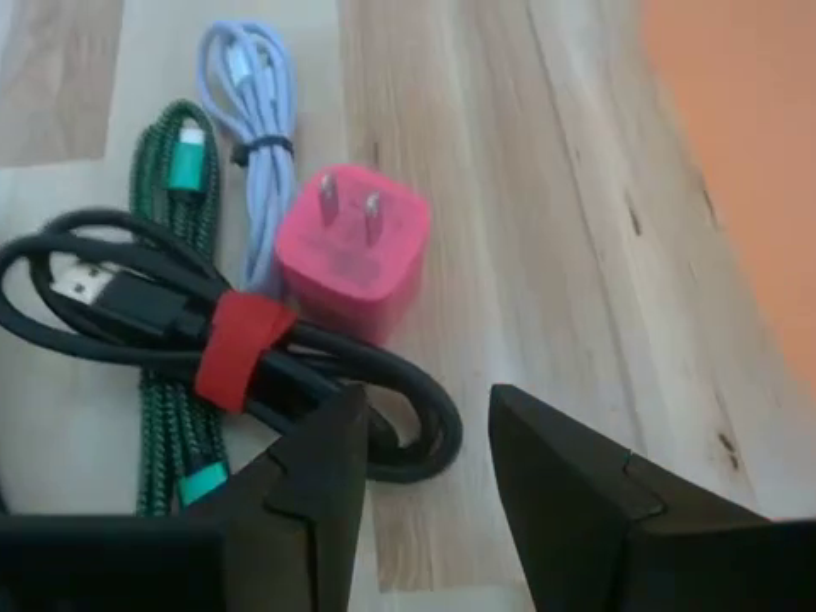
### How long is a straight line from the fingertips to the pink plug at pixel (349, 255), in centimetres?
Around 4.7 cm to the pink plug at pixel (349, 255).

